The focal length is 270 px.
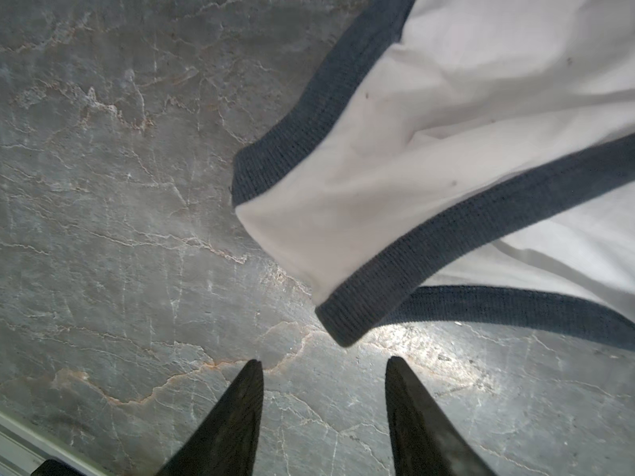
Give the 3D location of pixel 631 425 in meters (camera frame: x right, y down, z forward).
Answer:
(0.143, 0.080, 0.119)

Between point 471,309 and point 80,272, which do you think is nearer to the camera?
point 471,309

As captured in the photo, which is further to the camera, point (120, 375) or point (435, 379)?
point (120, 375)

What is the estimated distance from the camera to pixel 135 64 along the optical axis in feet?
0.43

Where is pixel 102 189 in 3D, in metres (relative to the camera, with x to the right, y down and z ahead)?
(-0.119, -0.025, 0.150)

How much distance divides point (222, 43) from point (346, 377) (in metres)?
0.17

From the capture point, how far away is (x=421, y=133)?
0.11m

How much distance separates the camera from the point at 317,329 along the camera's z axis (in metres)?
0.14

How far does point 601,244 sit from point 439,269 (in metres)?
0.06

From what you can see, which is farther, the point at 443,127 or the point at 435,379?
the point at 435,379

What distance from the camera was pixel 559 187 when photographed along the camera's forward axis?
9.9 cm

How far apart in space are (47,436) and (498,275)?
1.022 feet

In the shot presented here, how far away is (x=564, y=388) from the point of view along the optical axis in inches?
4.80

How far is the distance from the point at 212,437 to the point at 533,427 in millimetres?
151

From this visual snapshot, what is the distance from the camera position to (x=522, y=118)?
0.10 m

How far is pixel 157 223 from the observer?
14.7 cm

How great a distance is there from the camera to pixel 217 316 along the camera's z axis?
152 mm

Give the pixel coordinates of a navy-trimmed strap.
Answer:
[339, 321]
